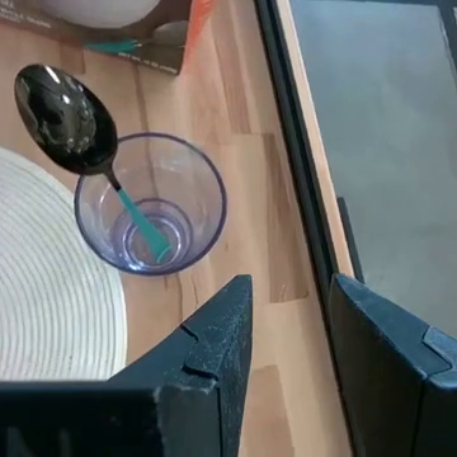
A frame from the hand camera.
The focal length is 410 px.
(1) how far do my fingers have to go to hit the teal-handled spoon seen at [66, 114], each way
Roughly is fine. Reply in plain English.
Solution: 11cm left, 4cm up and 12cm forward to reach the teal-handled spoon seen at [66, 114].
